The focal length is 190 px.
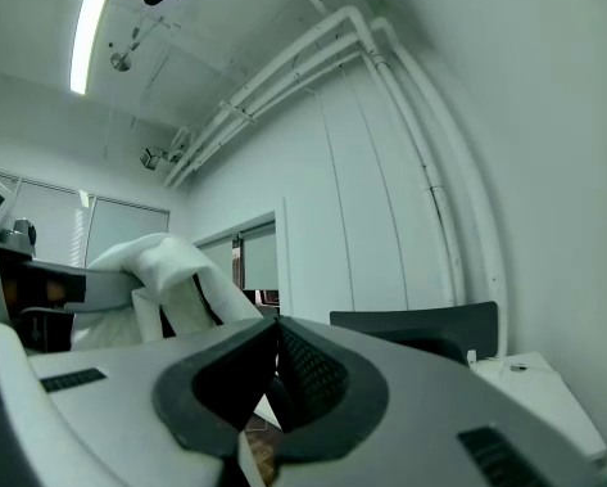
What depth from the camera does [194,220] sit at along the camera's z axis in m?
2.603

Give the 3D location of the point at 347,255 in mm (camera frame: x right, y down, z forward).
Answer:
(267, 72, 1188)

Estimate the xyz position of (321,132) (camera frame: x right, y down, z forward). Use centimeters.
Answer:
(15.3, -85.3, 136.6)

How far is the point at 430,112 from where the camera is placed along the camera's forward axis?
2.989 ft

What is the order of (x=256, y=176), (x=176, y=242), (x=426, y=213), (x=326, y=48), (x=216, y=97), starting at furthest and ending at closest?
1. (x=216, y=97)
2. (x=256, y=176)
3. (x=326, y=48)
4. (x=426, y=213)
5. (x=176, y=242)

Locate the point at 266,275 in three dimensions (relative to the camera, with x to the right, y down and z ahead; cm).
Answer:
(-35.1, 30.9, 182.2)

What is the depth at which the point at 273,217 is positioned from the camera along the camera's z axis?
1.730 m

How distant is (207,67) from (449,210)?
2776 millimetres

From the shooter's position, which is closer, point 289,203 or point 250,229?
point 289,203

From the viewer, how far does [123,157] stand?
214.9 centimetres

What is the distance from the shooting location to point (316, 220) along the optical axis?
52.81 inches

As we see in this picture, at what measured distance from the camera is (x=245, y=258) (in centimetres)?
203.8

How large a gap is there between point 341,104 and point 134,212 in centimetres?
309.6

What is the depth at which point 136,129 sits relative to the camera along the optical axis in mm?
2261

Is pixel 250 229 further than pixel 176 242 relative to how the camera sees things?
Yes

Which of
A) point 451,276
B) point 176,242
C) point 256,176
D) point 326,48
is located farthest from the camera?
point 256,176

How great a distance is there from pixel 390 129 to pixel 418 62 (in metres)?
0.590

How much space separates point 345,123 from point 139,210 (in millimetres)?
3045

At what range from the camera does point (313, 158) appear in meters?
1.394

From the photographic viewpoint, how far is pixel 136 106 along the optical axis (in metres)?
1.837

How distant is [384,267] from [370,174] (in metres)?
0.566

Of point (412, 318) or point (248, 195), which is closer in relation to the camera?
point (412, 318)

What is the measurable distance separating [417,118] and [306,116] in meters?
0.926
